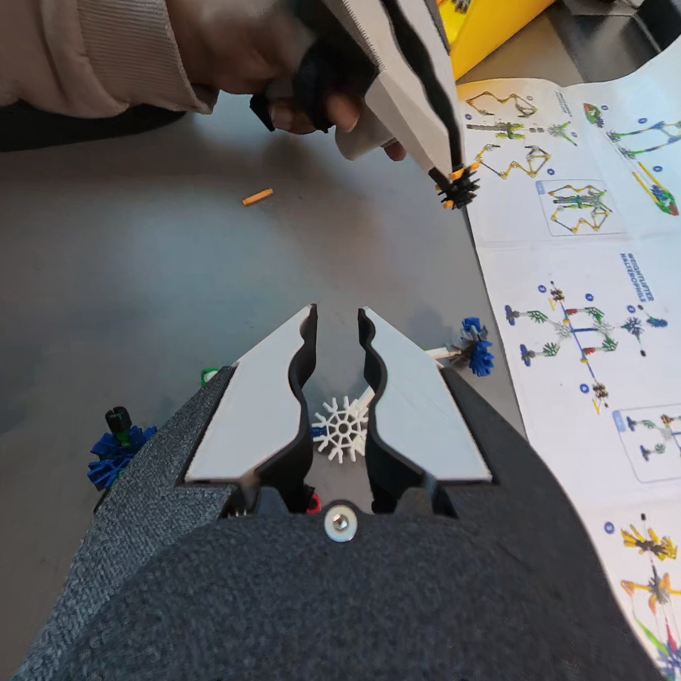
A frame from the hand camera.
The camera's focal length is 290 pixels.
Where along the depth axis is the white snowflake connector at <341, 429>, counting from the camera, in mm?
177
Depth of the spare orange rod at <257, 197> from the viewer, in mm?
225
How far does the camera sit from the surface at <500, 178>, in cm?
25.0
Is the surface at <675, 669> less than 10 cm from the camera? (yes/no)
no
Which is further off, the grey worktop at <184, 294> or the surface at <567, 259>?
surface at <567, 259>
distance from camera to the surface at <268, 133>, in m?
0.250
